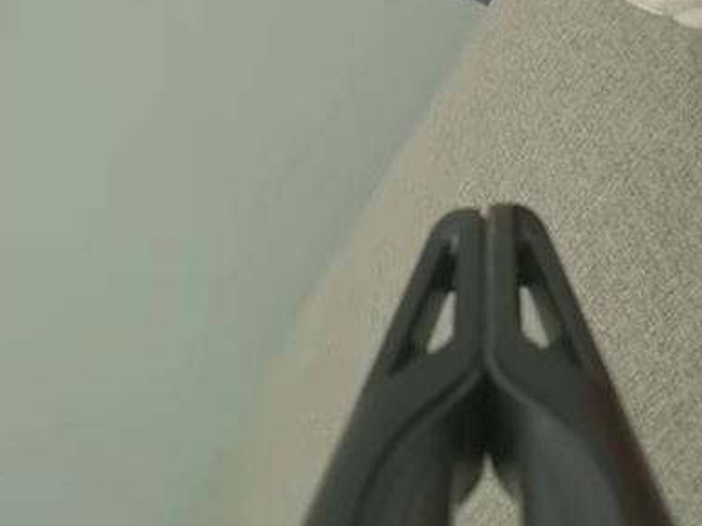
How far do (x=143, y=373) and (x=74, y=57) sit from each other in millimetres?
298

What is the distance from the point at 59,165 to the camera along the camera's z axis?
0.69 metres

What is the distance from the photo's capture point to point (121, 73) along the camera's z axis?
655mm

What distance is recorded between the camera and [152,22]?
0.64 meters

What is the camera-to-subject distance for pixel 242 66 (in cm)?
65.9

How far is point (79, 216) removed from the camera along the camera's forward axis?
72.2 cm

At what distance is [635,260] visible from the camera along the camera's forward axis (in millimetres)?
243

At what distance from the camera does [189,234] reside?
0.74m

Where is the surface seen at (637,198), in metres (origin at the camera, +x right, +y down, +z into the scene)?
(0.081, -0.018, 0.248)

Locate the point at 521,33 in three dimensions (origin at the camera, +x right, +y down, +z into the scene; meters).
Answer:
(0.070, -0.094, 0.357)

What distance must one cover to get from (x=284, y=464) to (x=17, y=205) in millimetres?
364

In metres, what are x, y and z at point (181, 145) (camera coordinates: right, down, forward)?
(-0.127, -0.091, 0.694)

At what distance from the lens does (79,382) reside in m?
0.82

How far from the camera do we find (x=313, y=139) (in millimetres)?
701
